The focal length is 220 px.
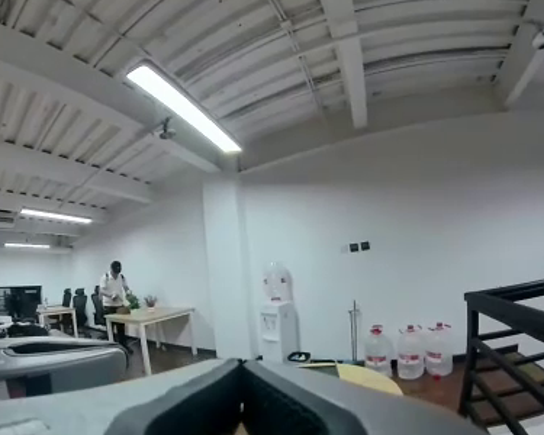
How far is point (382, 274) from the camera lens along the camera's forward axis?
2.066 m

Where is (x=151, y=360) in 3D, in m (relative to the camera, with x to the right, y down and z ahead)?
(-1.641, 1.936, 2.332)

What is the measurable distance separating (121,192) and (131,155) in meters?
0.689

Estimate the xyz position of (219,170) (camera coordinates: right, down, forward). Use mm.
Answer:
(-648, -609, 2758)

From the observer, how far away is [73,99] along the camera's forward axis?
117.8cm

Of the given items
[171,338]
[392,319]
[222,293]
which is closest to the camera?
[392,319]

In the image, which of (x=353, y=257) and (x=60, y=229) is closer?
(x=353, y=257)

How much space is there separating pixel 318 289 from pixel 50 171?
11.391 feet

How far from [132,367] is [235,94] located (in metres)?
3.395

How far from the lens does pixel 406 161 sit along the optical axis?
216.3cm

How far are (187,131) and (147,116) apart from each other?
0.538 meters

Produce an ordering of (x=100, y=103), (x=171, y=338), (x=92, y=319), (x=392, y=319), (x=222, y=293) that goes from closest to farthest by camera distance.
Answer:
1. (x=100, y=103)
2. (x=392, y=319)
3. (x=222, y=293)
4. (x=171, y=338)
5. (x=92, y=319)

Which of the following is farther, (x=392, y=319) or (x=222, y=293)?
(x=222, y=293)

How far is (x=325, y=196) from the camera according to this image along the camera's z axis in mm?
2421

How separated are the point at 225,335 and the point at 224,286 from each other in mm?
610

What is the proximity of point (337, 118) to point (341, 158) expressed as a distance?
477mm

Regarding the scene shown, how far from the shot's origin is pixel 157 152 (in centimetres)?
266.5

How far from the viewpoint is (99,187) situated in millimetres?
2587

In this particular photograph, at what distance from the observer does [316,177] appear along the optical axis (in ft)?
8.165

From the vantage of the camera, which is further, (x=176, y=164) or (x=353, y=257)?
(x=176, y=164)

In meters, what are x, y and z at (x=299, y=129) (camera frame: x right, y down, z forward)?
(0.332, -1.033, 2.596)

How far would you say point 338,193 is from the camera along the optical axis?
93.55 inches

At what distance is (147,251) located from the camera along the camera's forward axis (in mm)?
3306
